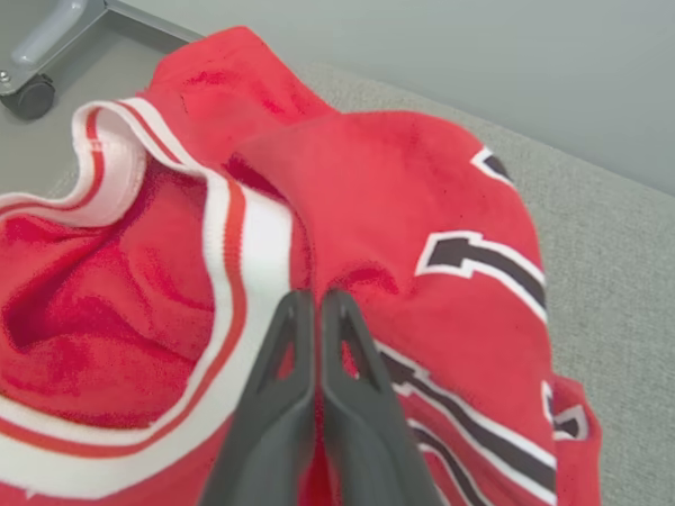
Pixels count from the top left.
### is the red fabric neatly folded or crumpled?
loosely crumpled

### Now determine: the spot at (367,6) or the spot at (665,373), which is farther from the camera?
spot at (367,6)

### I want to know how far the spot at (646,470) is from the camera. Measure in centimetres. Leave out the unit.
22.7

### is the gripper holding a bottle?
No, there's no bottle in the gripper.

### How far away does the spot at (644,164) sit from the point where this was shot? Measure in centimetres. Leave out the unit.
62.0

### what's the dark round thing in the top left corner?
It's a caster wheel on a metal leg or frame.

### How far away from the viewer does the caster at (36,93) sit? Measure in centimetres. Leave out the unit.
75.9

